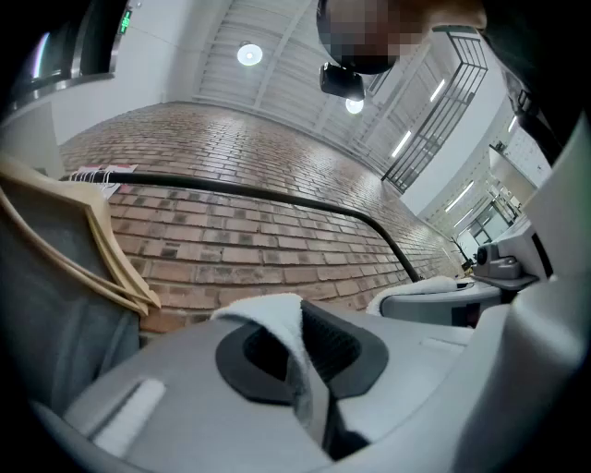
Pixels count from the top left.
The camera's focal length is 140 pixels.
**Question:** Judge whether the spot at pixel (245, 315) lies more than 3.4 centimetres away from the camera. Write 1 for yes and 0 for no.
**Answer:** 1

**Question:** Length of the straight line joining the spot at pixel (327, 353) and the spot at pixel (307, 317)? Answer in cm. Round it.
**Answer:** About 3 centimetres

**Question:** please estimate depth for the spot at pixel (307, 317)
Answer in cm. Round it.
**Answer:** About 9 centimetres

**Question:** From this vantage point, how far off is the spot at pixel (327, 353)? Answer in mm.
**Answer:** About 72 millimetres

